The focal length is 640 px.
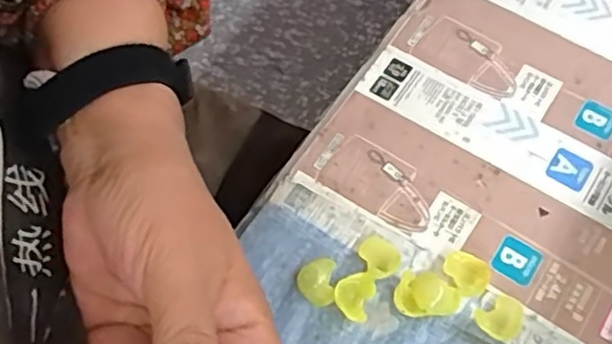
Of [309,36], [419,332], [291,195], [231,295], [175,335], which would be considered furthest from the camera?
[309,36]

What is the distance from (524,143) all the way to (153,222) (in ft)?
0.676

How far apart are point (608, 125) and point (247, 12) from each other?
107.7cm

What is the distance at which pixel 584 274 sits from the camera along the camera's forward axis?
0.311m

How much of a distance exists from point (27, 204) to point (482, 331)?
8.61 inches

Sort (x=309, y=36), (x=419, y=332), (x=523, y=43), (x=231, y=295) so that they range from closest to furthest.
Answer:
(x=231, y=295), (x=419, y=332), (x=523, y=43), (x=309, y=36)

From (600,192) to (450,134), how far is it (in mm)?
81

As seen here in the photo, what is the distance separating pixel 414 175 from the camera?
0.337 metres

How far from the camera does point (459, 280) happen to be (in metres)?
0.305

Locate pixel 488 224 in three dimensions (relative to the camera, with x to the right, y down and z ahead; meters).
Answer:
(0.092, 0.027, 0.324)

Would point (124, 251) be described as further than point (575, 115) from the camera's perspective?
No

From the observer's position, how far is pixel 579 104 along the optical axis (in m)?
0.355

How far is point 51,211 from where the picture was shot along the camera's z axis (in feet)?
1.011

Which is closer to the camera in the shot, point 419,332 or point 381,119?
point 419,332

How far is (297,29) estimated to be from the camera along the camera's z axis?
131.9 centimetres

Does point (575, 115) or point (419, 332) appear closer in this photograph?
point (419, 332)

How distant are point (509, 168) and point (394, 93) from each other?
0.247 ft

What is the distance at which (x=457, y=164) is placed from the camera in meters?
0.339

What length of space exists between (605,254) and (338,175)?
13.7 cm

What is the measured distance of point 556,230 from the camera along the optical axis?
321 millimetres

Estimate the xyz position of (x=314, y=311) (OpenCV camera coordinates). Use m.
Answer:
(0.004, 0.066, 0.305)

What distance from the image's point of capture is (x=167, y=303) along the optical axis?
0.226m

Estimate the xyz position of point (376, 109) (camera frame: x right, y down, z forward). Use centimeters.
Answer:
(3.9, -3.5, 35.6)
